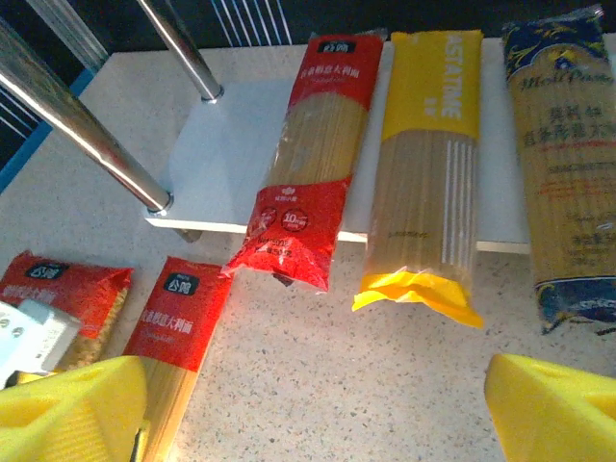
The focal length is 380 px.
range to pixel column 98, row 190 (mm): 529
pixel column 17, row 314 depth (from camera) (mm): 241
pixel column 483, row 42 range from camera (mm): 371
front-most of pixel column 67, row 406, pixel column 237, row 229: pixel column 67, row 406
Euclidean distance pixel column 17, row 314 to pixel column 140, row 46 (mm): 620
